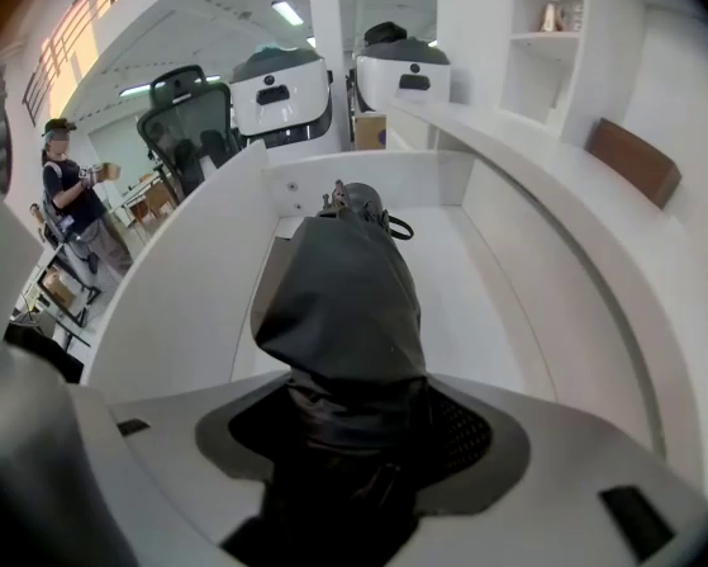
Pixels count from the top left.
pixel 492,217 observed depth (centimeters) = 19
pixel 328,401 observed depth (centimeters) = 8
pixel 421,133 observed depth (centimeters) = 23
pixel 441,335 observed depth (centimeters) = 16
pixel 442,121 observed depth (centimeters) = 17
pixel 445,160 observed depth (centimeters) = 21
